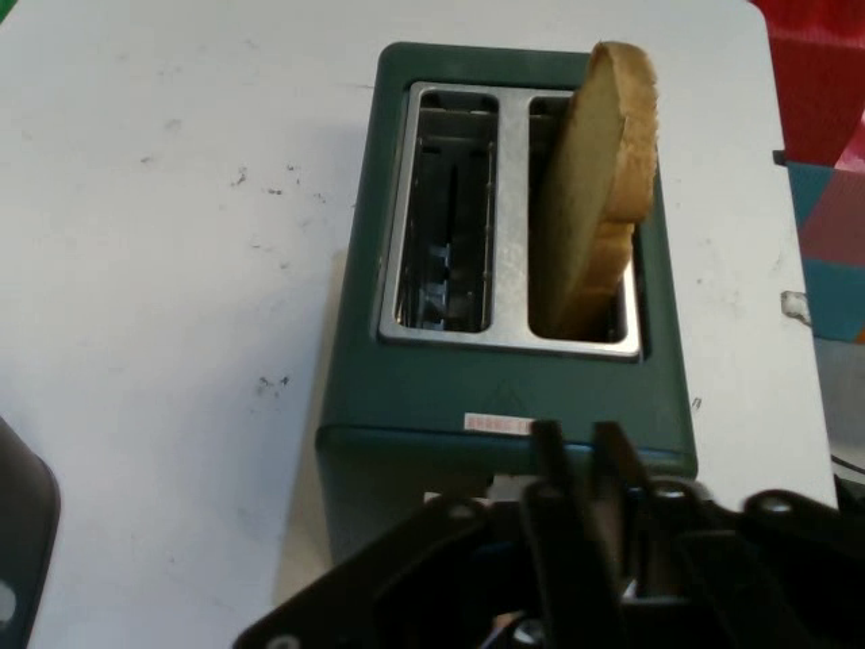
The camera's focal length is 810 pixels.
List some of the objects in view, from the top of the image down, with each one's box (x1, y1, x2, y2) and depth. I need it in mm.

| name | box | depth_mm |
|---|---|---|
| bread slice | [530, 42, 657, 339] | 296 |
| green toaster | [316, 43, 696, 560] | 273 |
| dark gray plastic object | [0, 419, 59, 649] | 385 |

